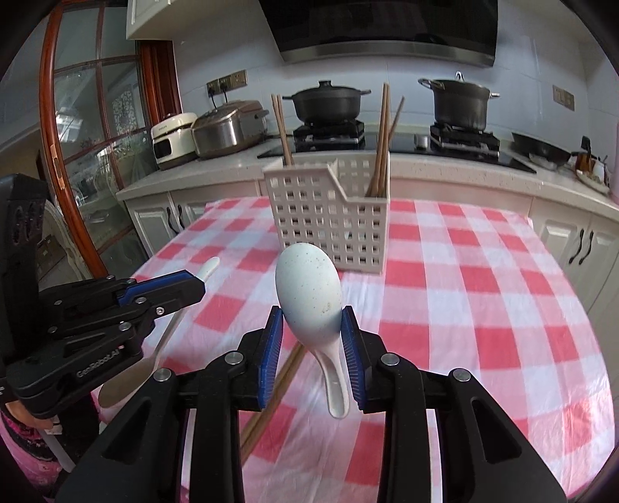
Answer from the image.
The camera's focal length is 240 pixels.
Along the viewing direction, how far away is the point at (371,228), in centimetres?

Around 27 centimeters.

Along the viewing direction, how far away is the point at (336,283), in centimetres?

Around 12 centimeters.

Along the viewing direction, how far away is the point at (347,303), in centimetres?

Around 28 centimeters.

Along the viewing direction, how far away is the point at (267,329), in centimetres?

Around 10 centimeters.

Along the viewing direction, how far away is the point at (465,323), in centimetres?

Around 22 centimeters.

